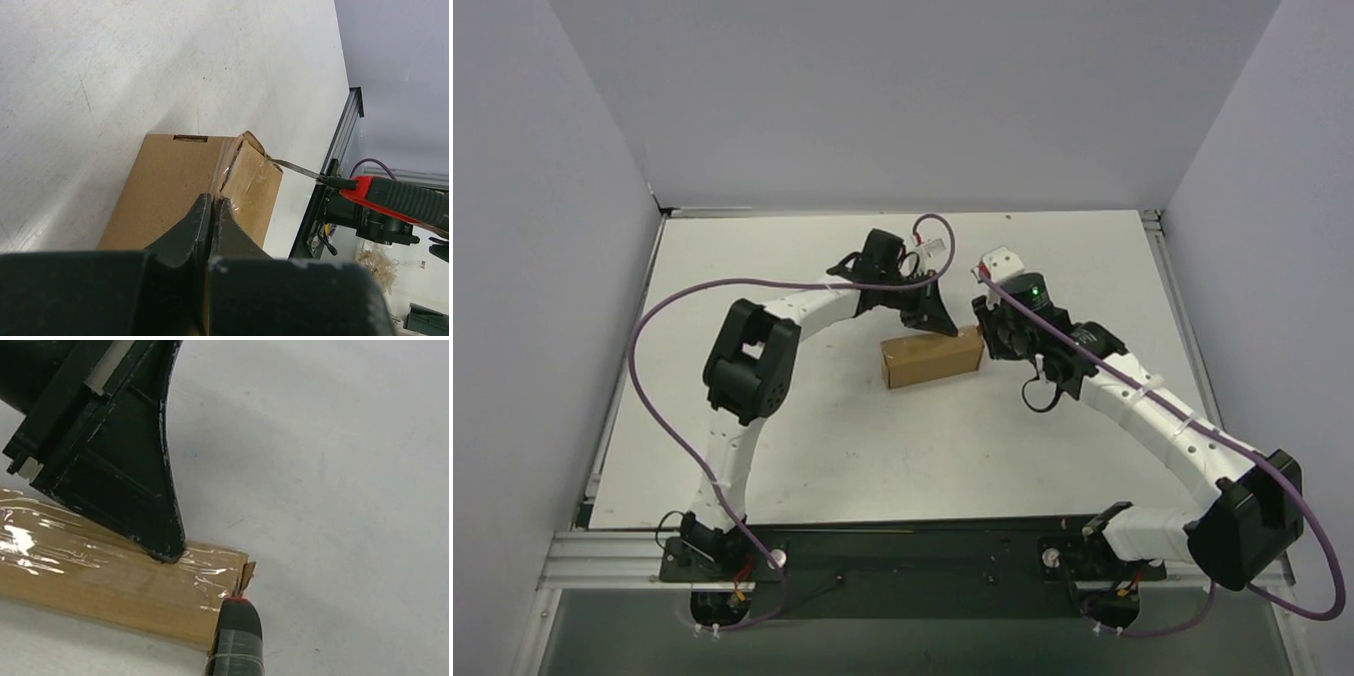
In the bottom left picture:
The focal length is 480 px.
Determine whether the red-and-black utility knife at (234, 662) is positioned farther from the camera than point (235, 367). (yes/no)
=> No
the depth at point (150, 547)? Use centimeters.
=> About 23.7 centimeters from the camera.
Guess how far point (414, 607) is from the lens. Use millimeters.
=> Its depth is about 344 millimeters.
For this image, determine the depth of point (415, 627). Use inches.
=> Maybe 13.3 inches.
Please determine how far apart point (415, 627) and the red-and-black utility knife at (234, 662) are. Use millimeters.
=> My estimate is 252 millimeters.
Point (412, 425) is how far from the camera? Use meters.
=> Around 0.392 meters.
